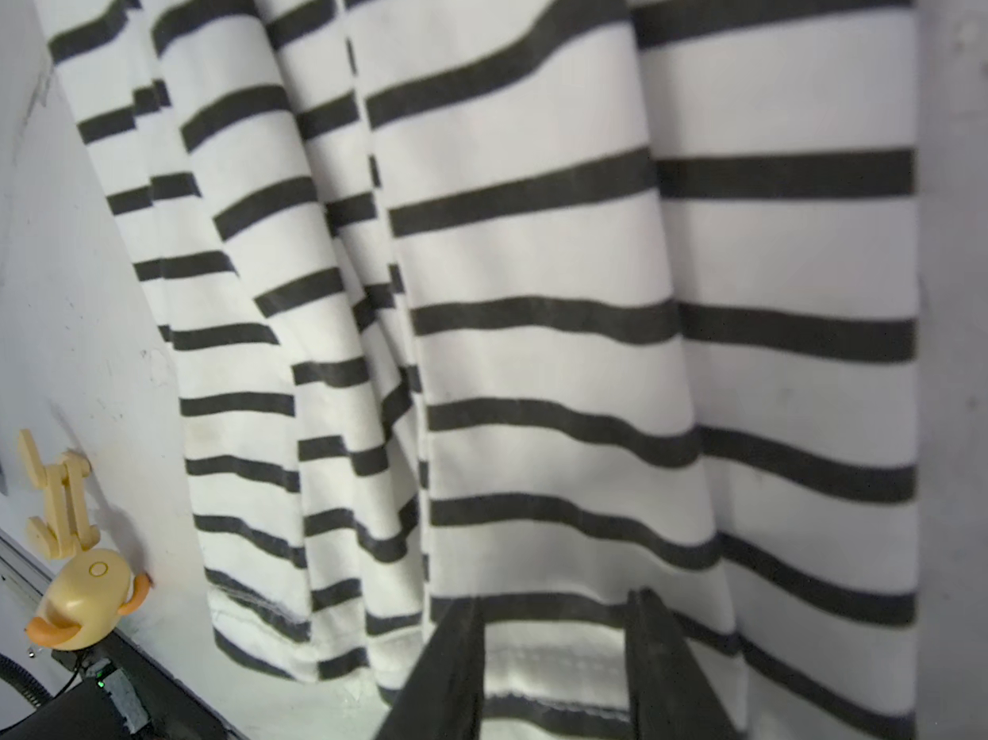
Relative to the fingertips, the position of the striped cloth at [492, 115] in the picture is higher.
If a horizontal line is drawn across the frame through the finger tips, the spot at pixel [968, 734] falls below it.
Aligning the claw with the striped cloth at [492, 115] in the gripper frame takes 0.8 cm left and 7.6 cm up.
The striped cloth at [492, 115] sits 8.1 cm from the gripper's fingertips.
